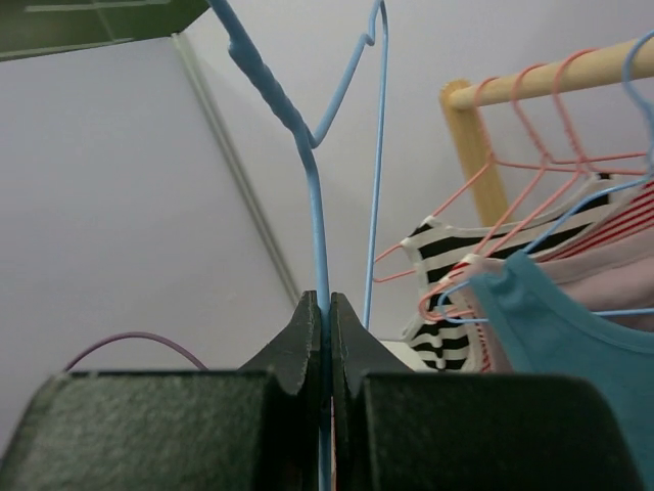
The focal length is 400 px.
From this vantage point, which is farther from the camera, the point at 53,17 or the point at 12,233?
the point at 53,17

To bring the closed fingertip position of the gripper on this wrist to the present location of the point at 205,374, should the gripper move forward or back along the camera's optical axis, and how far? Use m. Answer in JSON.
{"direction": "back", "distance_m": 0.115}

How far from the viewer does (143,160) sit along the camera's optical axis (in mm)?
912

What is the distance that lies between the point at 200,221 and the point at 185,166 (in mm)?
141

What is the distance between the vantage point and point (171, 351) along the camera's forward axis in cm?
92.3

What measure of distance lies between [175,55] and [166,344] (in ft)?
2.307

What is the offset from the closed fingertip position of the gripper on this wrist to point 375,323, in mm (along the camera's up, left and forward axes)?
(-185, -124, 958)

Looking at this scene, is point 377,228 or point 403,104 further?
point 377,228

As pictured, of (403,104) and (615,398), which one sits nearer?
(615,398)

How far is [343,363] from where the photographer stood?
83 mm

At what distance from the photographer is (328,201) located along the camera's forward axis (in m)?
0.985

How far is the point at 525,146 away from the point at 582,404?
738 millimetres

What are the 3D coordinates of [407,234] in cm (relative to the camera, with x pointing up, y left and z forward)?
(3.4, -17.1, 89.9)

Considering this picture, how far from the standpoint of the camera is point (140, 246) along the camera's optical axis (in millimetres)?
891

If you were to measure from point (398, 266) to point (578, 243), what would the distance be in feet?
1.812

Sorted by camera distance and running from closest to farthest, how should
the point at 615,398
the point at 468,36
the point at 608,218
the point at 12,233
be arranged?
the point at 615,398 → the point at 608,218 → the point at 468,36 → the point at 12,233

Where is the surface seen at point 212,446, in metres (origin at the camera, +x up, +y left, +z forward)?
(-0.015, 0.009, 0.030)

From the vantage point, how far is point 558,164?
0.647 meters

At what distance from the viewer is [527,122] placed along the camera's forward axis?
0.644 m

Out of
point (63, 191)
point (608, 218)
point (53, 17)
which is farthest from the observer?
point (53, 17)

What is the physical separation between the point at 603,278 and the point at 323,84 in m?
0.649

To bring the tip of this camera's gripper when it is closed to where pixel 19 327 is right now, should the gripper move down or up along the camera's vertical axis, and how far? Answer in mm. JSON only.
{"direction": "down", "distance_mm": 122}

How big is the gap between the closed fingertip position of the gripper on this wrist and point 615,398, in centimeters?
34.5

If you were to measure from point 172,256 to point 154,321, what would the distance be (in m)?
0.155

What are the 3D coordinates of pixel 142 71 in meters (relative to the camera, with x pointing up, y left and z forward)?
(0.417, 0.440, 0.924)

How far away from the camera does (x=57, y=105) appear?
792mm

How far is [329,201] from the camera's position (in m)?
0.982
